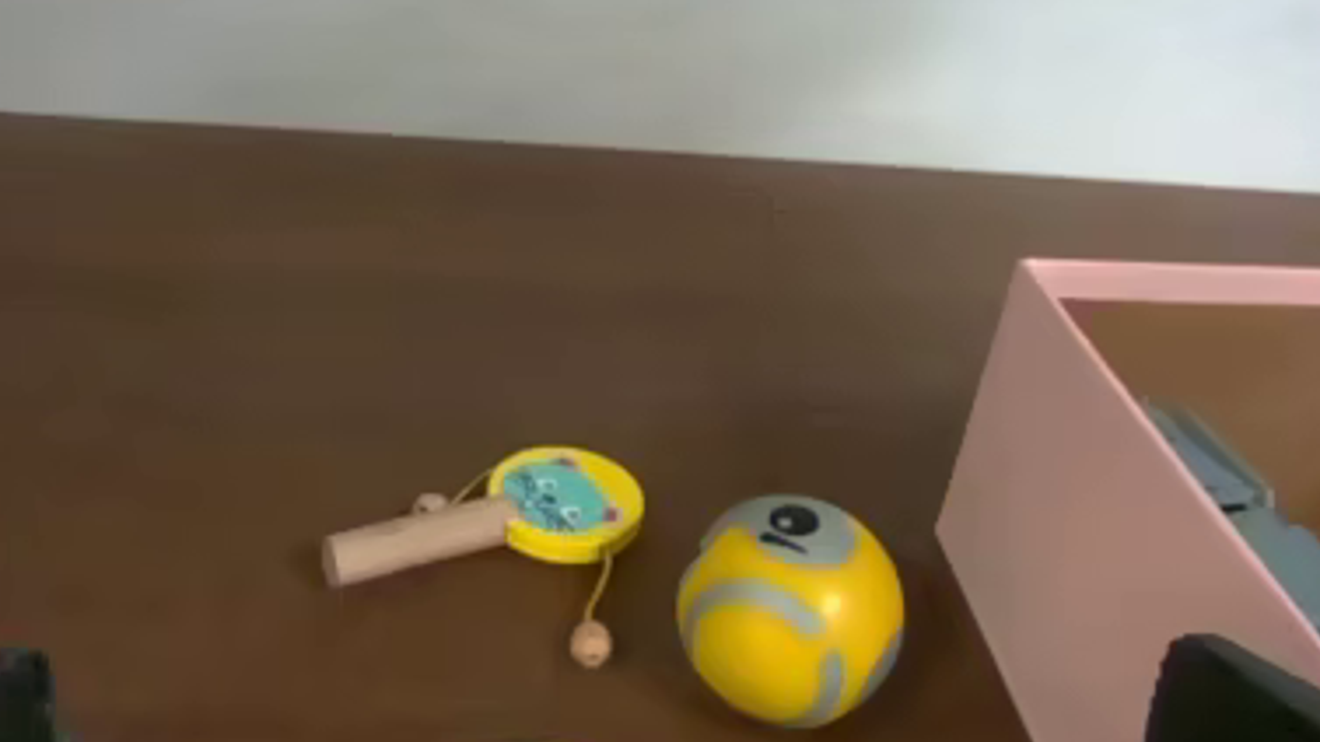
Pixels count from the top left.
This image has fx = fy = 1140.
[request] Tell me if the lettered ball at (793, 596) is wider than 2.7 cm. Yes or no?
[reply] Yes.
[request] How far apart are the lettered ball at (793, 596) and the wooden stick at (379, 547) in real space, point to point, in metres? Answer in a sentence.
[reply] The distance of the lettered ball at (793, 596) from the wooden stick at (379, 547) is about 0.122 m.
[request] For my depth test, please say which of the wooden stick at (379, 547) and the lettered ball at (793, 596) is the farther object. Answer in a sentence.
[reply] Of the wooden stick at (379, 547) and the lettered ball at (793, 596), the one with the larger depth is the wooden stick.
